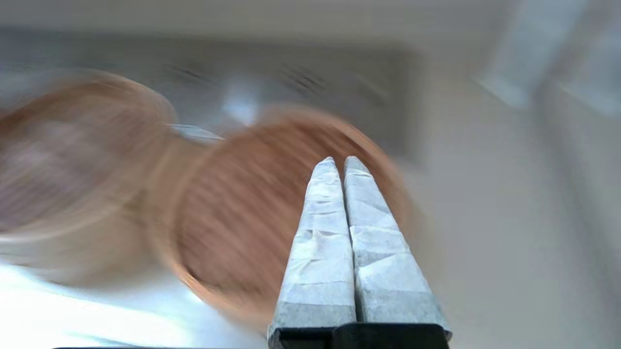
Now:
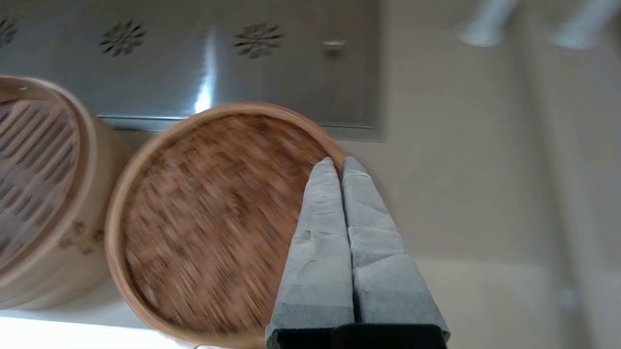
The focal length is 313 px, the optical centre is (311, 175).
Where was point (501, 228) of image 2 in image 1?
[506, 225]
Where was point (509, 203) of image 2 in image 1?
[510, 204]
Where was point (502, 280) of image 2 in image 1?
[512, 272]
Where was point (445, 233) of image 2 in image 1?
[451, 229]
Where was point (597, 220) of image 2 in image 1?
[599, 222]
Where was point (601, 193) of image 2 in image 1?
[599, 199]
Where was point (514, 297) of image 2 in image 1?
[526, 289]
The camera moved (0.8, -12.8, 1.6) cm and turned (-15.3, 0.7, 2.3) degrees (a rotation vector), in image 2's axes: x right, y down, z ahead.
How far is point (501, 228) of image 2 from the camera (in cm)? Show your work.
Same point in image 1: (506, 225)
Lens distortion: small
Without the rotation = (506, 225) rotated by (15.3, -0.7, -2.3) degrees = (500, 133)
Parallax in y = 133 - 228 = -95 px
Pixels from centre = 133 - 175 = -42 px
Depth = (focal length · move down - pixels from centre · move ahead) / parallax = (313 · (-12.8) - (-42) · 1.6) / (-95) = (-4006.4 - (-67.2)) / (-95) = -3939.2 / (-95) = 41.5 cm
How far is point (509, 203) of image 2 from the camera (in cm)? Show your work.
Same point in image 1: (510, 204)
Lens distortion: small
Without the rotation = (510, 204) rotated by (15.3, -0.7, -2.3) degrees = (507, 112)
Parallax in y = 112 - 203 = -91 px
Pixels from centre = 112 - 175 = -63 px
Depth = (focal length · move down - pixels from centre · move ahead) / parallax = (313 · (-12.8) - (-63) · 1.6) / (-91) = (-4006.4 - (-100.8)) / (-91) = -3905.6 / (-91) = 42.9 cm
